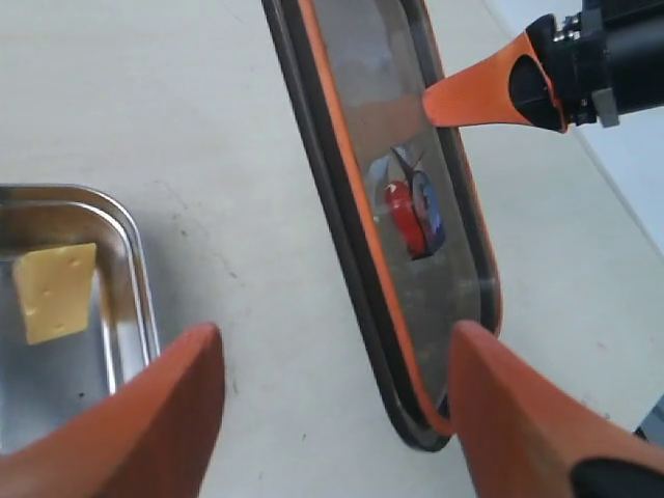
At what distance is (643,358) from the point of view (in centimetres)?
60.9

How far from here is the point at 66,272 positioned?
282 millimetres

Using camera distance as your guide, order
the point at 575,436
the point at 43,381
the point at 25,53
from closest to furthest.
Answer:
the point at 575,436 < the point at 43,381 < the point at 25,53

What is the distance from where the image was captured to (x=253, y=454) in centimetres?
33.6

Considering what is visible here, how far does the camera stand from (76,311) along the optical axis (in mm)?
307

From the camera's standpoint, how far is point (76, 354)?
313 millimetres

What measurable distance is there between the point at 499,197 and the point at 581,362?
20.2 cm

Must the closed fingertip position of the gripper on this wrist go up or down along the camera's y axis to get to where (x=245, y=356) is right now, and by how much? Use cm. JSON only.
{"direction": "down", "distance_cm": 6.1}

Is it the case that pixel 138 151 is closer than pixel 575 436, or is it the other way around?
pixel 575 436

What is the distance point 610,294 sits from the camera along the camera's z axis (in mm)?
638

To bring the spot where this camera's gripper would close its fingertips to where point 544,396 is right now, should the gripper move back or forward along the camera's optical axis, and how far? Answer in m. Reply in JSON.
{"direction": "back", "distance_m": 0.035}

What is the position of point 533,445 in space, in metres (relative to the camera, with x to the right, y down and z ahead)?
(0.030, 0.032, 0.076)

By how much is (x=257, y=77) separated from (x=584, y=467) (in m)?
0.490

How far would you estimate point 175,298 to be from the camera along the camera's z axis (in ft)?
1.179

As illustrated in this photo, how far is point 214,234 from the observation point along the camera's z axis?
39.8 cm

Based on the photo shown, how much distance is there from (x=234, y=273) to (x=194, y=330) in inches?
11.18

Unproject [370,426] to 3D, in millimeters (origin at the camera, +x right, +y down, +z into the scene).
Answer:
(31, 152, 390)

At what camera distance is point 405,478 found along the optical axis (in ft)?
1.259

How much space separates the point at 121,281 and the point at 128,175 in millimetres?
106

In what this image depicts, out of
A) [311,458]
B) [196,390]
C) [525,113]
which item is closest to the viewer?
[196,390]

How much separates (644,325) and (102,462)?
720 mm

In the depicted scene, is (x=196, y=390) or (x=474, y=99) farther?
(x=474, y=99)

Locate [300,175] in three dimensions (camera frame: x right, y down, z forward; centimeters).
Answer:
(-2.8, -4.7, 47.3)

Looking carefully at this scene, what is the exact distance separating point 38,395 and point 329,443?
19.0 centimetres

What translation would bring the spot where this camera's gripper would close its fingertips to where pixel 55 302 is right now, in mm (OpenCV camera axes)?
(-158, 12, 173)

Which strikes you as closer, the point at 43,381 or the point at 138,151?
the point at 43,381

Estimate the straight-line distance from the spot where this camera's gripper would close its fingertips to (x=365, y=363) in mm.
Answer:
304
